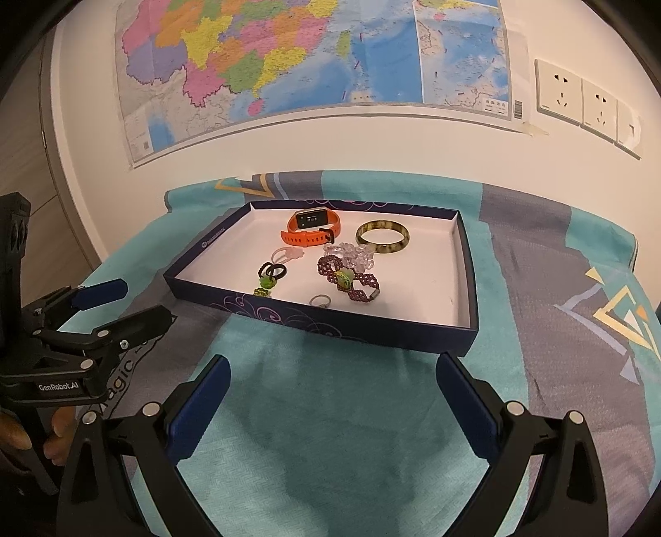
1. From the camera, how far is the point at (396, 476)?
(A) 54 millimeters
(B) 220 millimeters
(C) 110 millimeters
C
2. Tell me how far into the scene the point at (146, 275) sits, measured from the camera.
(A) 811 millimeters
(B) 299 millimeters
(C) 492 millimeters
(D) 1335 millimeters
B
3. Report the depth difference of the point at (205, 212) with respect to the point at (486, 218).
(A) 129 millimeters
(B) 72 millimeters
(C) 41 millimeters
A
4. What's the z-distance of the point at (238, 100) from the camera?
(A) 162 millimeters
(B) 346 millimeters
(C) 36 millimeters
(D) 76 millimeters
B
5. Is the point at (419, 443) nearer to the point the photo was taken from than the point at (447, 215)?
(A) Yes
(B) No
A
